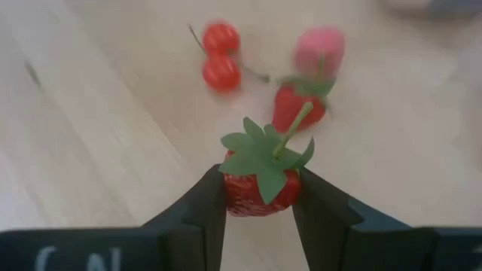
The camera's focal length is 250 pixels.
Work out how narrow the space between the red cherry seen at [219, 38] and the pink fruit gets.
3.9 cm.

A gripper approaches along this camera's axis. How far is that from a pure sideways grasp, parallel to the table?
77°.

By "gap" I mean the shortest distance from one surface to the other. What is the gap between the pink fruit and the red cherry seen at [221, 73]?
4.0 cm.

